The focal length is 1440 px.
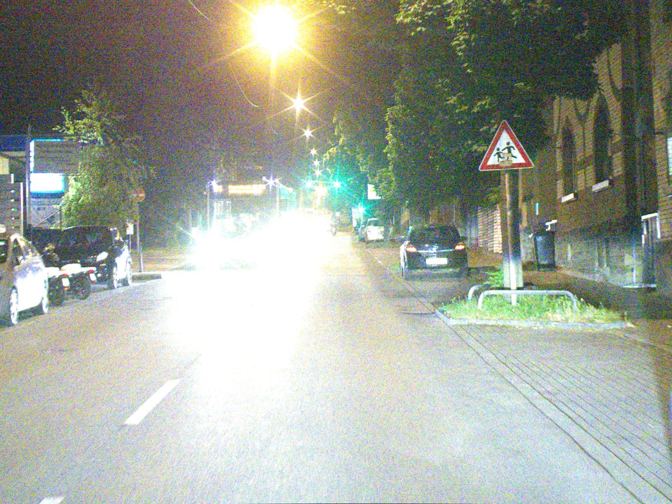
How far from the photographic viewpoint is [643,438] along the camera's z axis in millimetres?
10131

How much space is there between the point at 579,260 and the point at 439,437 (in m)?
25.9

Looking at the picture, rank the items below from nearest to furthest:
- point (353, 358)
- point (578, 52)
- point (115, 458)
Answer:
point (115, 458) < point (353, 358) < point (578, 52)

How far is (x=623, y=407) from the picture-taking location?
1176cm

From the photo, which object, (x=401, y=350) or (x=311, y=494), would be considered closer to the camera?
(x=311, y=494)

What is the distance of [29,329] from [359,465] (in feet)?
45.4

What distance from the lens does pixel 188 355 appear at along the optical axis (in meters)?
16.9

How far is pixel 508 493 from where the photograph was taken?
822 centimetres

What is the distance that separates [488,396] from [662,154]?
17.1 meters

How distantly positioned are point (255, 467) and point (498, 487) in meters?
1.62

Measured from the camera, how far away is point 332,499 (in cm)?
812

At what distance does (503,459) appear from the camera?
9.33 meters

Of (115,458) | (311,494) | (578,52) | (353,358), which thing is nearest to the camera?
(311,494)

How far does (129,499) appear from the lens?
8147mm

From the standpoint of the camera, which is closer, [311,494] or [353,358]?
[311,494]

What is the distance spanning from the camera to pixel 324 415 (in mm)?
11641

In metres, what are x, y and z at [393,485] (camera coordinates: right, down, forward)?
(0.34, 1.37, 8.51)

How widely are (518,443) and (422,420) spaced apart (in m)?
1.55

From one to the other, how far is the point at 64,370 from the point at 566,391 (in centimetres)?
573

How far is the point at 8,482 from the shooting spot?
8.79 metres

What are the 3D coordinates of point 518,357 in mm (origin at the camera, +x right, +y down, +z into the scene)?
(2058, 1185, 16240)

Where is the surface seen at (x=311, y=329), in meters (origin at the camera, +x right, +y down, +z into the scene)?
(-0.35, 1.10, 20.49)

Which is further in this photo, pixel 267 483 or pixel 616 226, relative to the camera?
pixel 616 226
